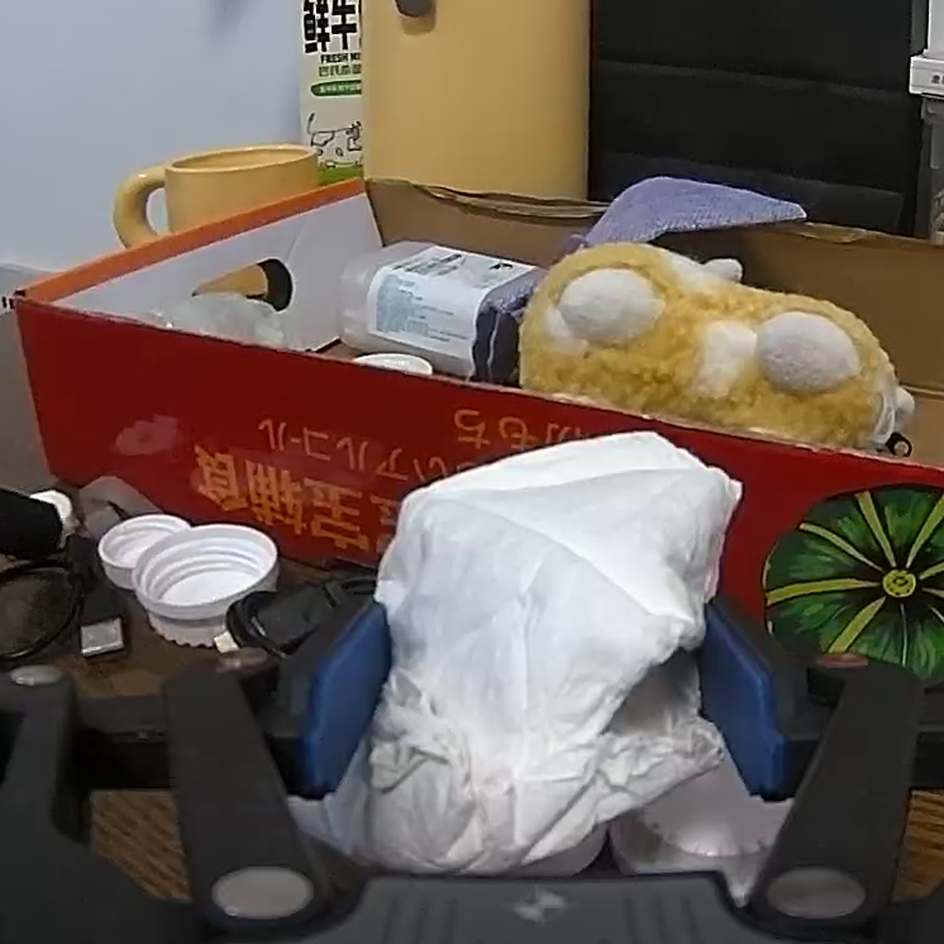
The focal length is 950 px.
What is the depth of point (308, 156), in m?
0.53
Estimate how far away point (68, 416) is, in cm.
29.5
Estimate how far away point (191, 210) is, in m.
0.51
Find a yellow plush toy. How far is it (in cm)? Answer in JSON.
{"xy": [637, 329], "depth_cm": 23.3}
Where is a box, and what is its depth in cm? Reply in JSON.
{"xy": [931, 557], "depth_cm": 18.9}
